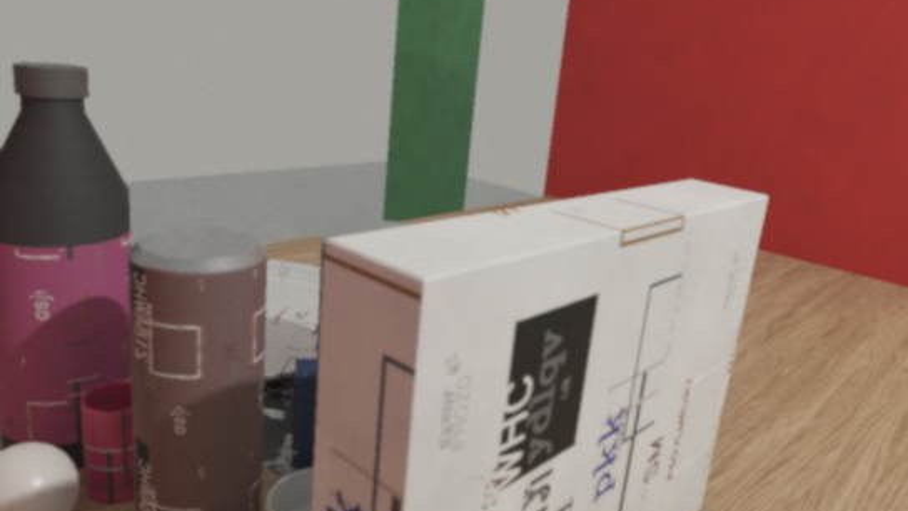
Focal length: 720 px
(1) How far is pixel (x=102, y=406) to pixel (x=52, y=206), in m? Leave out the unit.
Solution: 0.10
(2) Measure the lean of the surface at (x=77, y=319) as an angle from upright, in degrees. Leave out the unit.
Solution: 0
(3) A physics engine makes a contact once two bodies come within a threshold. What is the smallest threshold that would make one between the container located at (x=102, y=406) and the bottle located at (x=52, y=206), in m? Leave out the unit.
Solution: 0.01
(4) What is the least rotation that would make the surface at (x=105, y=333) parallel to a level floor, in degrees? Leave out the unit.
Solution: 90
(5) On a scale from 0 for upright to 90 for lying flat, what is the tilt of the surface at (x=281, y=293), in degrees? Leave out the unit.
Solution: 90
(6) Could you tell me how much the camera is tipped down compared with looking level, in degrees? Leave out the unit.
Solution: 17
